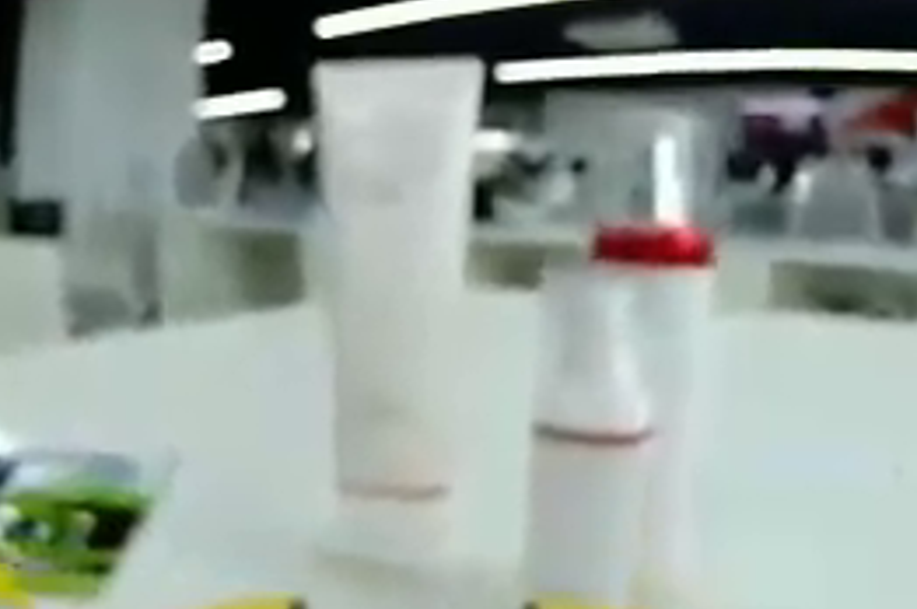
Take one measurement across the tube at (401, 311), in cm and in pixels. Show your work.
Physical size ≈ 4.8 cm
Edge pixels: (327, 311), (460, 311)
Apparent size = 460 − 327 = 133 px
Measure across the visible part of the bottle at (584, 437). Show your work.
Physical size ≈ 2.9 cm
Edge pixels: (532, 433), (651, 443)
Apparent size = √((651 − 532)² + (443 − 433)²) = 119 px
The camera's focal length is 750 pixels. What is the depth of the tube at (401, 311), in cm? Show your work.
Depth = focal length × physical size / apparent size = 750 × 4.8 / 133 = 27.1 cm
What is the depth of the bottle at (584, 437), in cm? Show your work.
Depth = focal length × physical size / apparent size = 750 × 2.9 / 119 = 18.3 cm
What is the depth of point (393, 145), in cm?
25.6
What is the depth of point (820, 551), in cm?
26.8
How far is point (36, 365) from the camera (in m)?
0.586
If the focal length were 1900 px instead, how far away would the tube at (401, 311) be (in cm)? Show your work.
Depth = focal length × physical size / apparent size = 1900 × 4.8 / 133 = 68.6 cm
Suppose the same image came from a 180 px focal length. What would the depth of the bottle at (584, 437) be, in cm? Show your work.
Depth = focal length × physical size / apparent size = 180 × 2.9 / 119 = 4.4 cm
